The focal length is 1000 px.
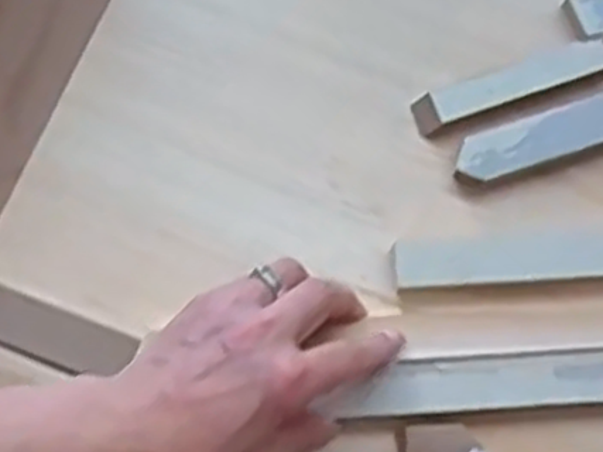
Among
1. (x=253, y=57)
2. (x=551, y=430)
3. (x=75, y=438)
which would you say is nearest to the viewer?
(x=75, y=438)

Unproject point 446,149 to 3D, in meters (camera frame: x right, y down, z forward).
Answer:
(0.090, -0.048, 0.610)

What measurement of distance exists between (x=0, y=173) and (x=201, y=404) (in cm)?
23.1

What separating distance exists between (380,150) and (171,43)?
153 millimetres

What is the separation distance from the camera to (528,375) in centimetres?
57.3

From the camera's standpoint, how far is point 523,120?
606mm

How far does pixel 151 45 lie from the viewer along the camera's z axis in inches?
25.10

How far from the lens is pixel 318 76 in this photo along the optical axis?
0.623 meters

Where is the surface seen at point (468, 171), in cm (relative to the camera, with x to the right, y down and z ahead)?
(10.1, -3.3, 59.9)

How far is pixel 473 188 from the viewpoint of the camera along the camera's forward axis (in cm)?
60.4

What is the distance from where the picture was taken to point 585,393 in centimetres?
56.9

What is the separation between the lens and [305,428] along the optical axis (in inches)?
21.15

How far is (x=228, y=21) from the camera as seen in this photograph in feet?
2.090

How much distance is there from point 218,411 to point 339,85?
23.2cm

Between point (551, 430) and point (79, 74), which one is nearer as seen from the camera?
point (551, 430)

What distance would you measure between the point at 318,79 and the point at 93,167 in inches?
5.85

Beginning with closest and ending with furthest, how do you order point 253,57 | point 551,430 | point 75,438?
1. point 75,438
2. point 551,430
3. point 253,57

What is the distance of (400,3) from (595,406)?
0.899ft

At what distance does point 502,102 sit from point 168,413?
27.9cm

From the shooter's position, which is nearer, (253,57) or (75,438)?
(75,438)

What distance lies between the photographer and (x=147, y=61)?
0.634 meters

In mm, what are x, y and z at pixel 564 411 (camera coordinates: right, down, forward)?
(150, 105, 571)
